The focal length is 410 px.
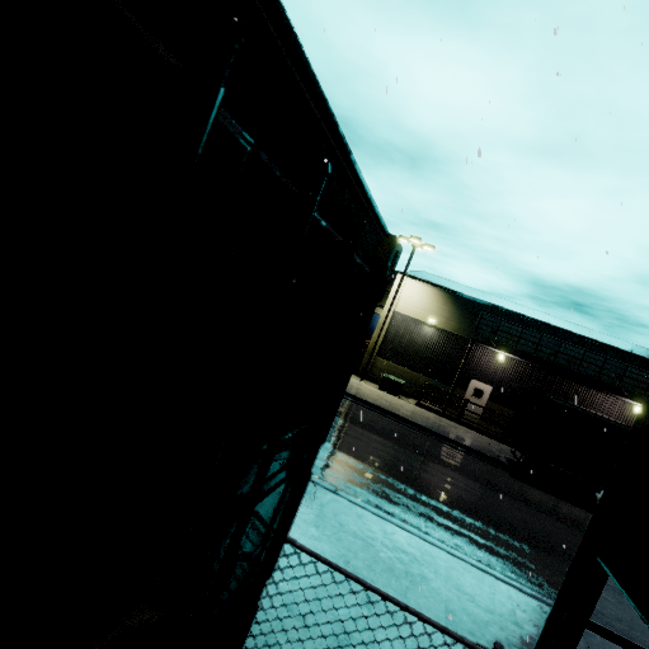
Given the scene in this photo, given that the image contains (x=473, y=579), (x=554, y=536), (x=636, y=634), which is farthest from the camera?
(x=554, y=536)

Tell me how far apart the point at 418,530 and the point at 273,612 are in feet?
14.7

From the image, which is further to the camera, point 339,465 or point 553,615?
point 339,465

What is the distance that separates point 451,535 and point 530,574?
5.78 feet

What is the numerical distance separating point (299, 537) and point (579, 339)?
2508 cm

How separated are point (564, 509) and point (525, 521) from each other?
4419 mm

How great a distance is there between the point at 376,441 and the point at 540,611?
8.08 m

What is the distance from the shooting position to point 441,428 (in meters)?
20.7

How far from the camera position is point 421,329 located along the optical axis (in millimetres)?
28130

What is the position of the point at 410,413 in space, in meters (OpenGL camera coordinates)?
(4.70, -4.88, -21.67)

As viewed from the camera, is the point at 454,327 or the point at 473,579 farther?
the point at 454,327

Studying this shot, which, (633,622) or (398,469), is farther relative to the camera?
(398,469)

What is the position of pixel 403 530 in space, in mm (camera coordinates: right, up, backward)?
(1641, -4277, -8228)

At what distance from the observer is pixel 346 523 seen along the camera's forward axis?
25.0 ft

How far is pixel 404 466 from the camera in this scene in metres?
13.2

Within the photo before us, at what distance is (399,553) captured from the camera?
7.30m

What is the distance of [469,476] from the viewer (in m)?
14.9

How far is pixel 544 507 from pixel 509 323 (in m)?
14.4

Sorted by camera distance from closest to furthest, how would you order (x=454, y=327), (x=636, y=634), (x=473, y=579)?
(x=473, y=579) → (x=636, y=634) → (x=454, y=327)

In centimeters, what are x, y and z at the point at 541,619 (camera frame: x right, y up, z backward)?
(382, -519, -688)

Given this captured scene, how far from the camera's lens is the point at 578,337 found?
995 inches

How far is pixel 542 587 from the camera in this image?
8.61 m

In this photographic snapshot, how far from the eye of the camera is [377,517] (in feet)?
27.4
